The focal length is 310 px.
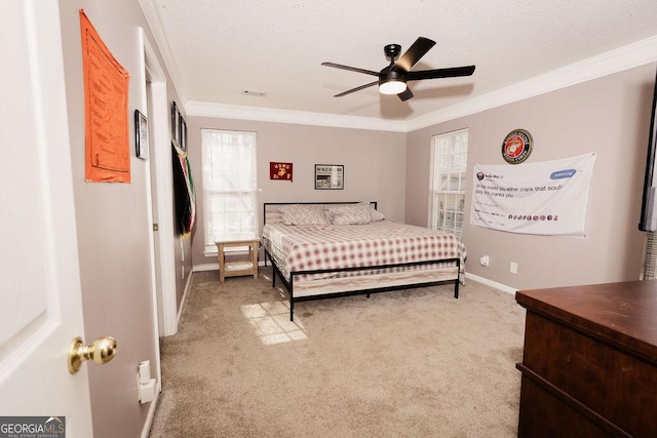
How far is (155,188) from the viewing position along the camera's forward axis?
2533mm

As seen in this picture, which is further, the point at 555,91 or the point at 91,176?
the point at 555,91

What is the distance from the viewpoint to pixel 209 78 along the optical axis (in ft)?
11.4

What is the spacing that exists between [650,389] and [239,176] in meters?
4.72

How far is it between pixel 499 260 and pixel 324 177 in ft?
9.30

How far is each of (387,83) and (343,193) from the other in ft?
9.54

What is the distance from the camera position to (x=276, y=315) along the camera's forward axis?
3062mm

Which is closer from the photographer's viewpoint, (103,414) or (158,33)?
(103,414)

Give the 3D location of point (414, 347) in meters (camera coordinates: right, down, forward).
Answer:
(0.69, 1.03, 2.49)

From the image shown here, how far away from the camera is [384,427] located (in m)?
1.67

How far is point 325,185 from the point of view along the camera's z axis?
521cm

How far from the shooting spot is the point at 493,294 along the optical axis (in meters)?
3.67

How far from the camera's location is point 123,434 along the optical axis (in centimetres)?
127

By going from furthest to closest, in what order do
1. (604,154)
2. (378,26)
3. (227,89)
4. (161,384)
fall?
(227,89)
(604,154)
(378,26)
(161,384)

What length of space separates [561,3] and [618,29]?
0.75 metres

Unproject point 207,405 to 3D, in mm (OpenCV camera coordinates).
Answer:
(-706, 1094, 1810)

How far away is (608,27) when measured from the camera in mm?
2350

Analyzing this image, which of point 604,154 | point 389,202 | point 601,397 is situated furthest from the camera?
point 389,202

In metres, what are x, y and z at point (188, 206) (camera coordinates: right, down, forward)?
(-1.37, -0.12, 3.03)

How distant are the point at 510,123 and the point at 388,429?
141 inches

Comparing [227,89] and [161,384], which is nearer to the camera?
[161,384]

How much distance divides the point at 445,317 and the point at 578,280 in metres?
1.38

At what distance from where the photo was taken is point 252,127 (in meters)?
4.75
